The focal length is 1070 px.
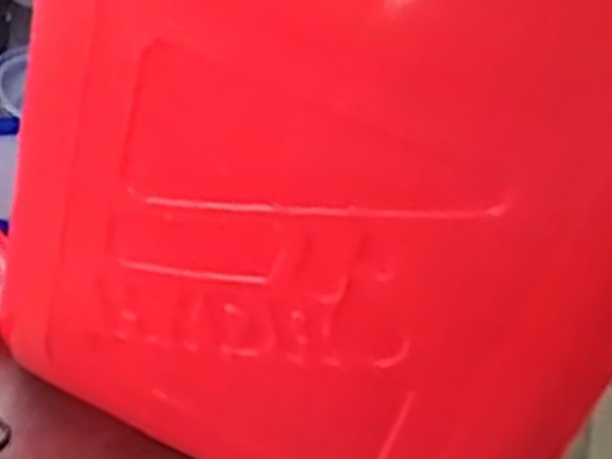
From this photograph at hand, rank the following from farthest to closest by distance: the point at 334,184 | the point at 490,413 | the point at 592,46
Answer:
1. the point at 490,413
2. the point at 334,184
3. the point at 592,46

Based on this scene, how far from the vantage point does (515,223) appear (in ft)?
1.580

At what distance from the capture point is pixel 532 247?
48.9 centimetres

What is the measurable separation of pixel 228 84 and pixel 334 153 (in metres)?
0.055

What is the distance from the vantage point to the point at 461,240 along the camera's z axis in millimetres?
492

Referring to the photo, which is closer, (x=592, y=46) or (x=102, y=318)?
(x=592, y=46)

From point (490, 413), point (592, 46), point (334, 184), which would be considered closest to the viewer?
point (592, 46)

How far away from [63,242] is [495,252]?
0.223m

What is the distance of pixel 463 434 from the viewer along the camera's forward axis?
0.559 meters

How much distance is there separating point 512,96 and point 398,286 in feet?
0.356

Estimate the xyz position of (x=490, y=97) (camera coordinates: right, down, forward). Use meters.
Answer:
(0.071, -0.054, 0.454)

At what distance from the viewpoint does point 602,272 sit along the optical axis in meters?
0.498

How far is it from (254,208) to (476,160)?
0.103 metres

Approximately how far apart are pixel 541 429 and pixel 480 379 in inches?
1.60

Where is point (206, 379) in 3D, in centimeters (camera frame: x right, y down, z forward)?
(-5.4, 8.1, 59.2)

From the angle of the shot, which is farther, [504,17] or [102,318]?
[102,318]

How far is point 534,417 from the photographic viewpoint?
0.548 m

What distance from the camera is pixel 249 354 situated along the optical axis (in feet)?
1.861

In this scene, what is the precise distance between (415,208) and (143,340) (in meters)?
0.186

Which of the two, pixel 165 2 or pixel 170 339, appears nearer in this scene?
pixel 165 2

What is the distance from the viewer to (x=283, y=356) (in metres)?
0.560

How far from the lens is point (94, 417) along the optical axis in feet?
2.190

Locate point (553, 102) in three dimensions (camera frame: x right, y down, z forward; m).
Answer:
(0.094, -0.051, 0.451)
